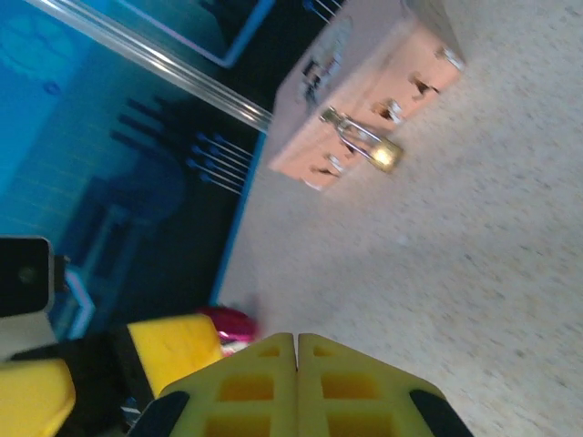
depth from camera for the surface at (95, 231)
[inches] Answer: Estimated at 26 in.
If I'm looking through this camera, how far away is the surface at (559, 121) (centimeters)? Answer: About 24 cm.
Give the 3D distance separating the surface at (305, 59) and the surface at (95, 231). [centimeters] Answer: The distance is about 49 cm.
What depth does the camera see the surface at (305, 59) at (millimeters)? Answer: Estimated at 503 mm.
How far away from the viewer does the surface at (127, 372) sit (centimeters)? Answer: It's roughly 20 cm from the lens.
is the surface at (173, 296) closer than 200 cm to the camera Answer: Yes
